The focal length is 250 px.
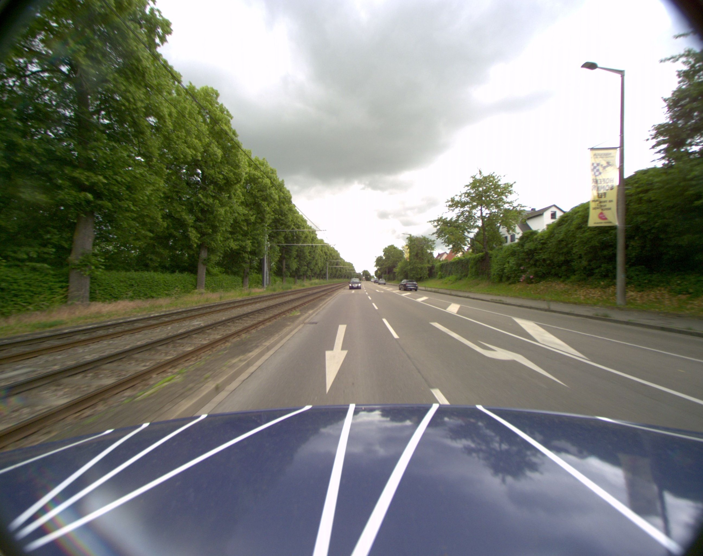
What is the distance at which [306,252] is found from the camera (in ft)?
163

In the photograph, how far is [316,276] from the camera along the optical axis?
242 ft

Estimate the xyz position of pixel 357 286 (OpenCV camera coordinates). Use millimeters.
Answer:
(678, 864, 37355)

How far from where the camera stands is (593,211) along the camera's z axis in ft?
39.7

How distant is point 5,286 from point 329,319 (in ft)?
36.4

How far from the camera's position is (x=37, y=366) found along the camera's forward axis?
5.31 metres

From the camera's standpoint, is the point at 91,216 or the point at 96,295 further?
the point at 96,295

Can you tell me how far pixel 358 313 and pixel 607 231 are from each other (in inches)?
545

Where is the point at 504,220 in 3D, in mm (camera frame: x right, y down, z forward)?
(14231, -5696, 23236)

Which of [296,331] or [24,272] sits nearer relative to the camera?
[296,331]

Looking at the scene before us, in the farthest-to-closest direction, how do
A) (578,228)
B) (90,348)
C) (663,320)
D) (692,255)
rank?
(578,228)
(692,255)
(663,320)
(90,348)

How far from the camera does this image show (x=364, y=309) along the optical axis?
1261 cm

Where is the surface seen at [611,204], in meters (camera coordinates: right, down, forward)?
(12.17, -3.56, 11.60)

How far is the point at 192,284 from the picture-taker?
18.4m

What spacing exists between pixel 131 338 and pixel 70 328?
2926mm

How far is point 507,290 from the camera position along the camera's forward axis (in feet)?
68.9

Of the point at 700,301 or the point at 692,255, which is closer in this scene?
the point at 700,301

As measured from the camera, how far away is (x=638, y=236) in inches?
457

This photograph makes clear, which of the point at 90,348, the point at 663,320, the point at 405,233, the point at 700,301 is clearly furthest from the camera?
the point at 405,233

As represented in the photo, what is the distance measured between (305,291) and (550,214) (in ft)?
130

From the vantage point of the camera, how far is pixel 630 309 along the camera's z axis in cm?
1080

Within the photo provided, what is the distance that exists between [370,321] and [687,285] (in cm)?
1392

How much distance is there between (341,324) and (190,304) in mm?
11309
